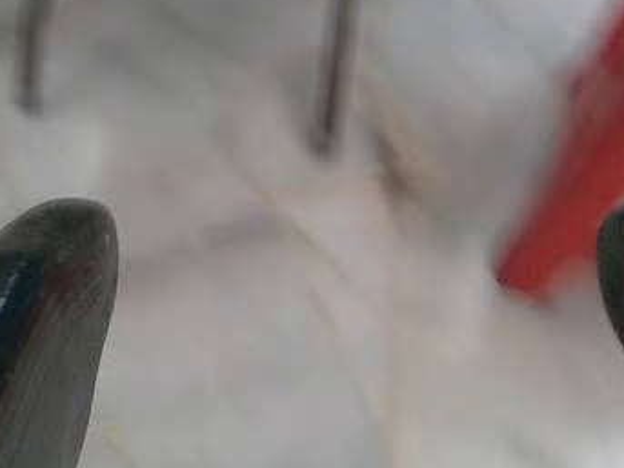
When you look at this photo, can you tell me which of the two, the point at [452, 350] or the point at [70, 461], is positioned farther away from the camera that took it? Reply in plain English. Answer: the point at [452, 350]
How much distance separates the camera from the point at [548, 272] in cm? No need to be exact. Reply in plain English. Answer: 81 cm.
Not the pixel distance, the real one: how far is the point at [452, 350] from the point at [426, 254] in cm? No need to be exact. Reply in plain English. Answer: I'd say 12 cm.
